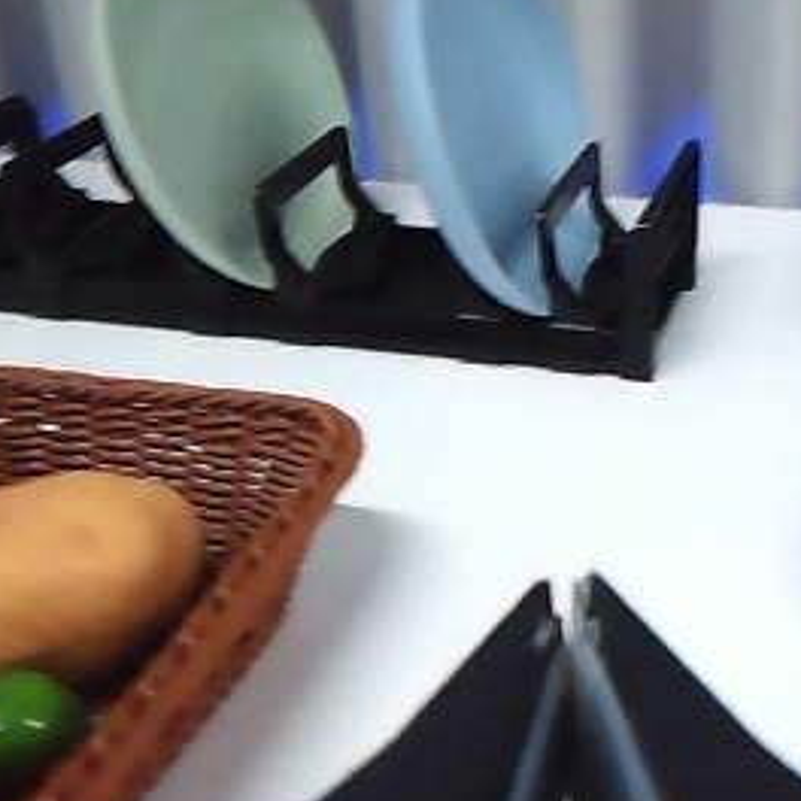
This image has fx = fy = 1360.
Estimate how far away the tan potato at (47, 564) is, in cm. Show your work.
Physical span ~ 5.8 cm
Opposite edges: (47, 477), (47, 672)
Span in the image = 672 - 477 = 195 px
Depth = focal length * physical span / span in the image = 1360 * 5.8 / 195 = 40.5 cm
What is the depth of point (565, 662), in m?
0.110
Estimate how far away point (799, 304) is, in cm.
70.3
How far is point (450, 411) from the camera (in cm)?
61.1
